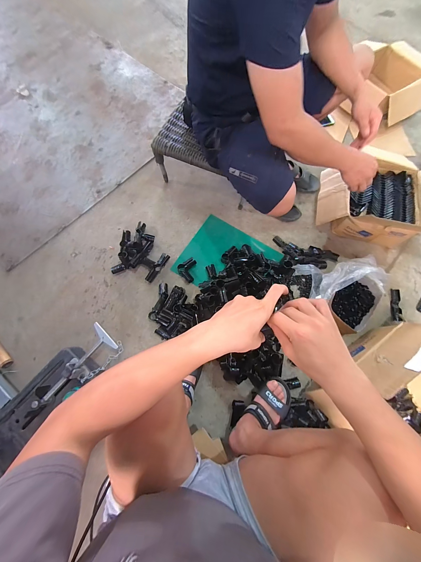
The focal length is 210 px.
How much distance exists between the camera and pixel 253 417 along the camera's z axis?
0.637 metres

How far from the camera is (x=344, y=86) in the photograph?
69.1cm

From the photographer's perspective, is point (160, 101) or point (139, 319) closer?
point (139, 319)

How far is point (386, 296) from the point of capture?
842 mm

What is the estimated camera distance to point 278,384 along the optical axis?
2.278 ft

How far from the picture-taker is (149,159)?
1.030 meters

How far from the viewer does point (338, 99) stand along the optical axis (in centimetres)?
77.7

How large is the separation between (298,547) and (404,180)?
4.021 feet

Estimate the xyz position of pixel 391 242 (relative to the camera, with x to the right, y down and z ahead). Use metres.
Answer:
(0.775, -0.166, 0.905)

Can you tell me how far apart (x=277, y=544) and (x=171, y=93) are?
1.703 meters

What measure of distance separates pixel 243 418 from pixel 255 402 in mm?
60

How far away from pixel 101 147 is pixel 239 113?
753mm

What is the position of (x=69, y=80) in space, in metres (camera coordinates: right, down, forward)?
(-0.760, -1.079, 1.136)

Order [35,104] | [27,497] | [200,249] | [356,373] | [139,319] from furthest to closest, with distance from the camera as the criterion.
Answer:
[35,104] → [200,249] → [139,319] → [356,373] → [27,497]

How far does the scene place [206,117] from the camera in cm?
67.6

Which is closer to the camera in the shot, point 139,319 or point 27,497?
point 27,497

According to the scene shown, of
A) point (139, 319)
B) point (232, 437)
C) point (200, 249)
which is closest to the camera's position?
point (232, 437)

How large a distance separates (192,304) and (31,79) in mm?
1547

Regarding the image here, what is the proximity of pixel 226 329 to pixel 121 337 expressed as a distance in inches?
23.85

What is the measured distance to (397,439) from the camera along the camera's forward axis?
0.850 ft

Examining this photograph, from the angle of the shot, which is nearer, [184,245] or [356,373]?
[356,373]

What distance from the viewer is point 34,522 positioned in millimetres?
187

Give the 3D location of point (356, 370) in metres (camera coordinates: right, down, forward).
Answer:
(0.205, 0.125, 0.296)
